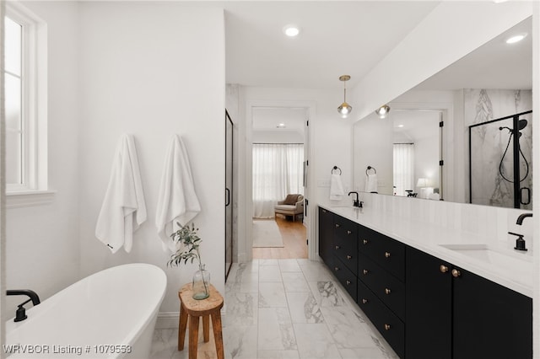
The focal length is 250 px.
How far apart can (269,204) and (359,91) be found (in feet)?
15.9

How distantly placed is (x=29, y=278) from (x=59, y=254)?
264 millimetres

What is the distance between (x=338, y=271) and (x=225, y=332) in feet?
4.70

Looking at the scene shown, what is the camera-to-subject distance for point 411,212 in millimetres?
2488

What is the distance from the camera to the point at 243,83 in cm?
367

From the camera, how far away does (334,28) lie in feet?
7.61

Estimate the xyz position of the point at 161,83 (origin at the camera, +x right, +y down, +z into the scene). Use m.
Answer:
(-0.89, -0.79, 2.05)

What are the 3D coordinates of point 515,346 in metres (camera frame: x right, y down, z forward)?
(0.89, 0.61, 0.90)

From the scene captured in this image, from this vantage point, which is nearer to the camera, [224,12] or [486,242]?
[486,242]

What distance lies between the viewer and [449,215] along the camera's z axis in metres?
1.97

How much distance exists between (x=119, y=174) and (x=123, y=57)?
0.96 meters

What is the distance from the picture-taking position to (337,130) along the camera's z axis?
3863mm

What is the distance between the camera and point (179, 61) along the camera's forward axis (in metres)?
2.06

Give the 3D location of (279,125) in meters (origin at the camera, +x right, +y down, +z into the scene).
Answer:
(0.27, -1.51, 6.89)

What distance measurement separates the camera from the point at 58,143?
1.79m

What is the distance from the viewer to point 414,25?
7.43ft

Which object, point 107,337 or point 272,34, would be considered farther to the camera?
point 272,34

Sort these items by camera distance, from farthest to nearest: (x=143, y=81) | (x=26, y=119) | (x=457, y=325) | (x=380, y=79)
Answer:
(x=380, y=79), (x=143, y=81), (x=26, y=119), (x=457, y=325)

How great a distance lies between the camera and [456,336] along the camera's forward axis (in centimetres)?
117

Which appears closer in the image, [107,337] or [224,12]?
[107,337]

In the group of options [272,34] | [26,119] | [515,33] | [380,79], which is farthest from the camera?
[380,79]

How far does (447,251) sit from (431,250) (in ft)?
0.23

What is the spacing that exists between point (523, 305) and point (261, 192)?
7028 mm
